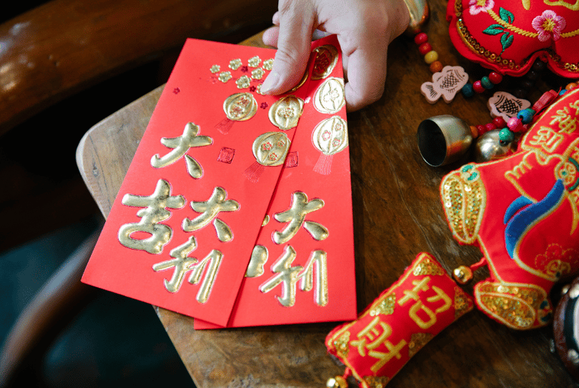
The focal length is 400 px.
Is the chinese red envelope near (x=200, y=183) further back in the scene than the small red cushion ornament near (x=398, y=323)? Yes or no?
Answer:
yes
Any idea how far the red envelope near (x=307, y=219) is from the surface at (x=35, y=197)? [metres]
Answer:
0.286
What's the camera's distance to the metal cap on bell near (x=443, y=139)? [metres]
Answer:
0.243
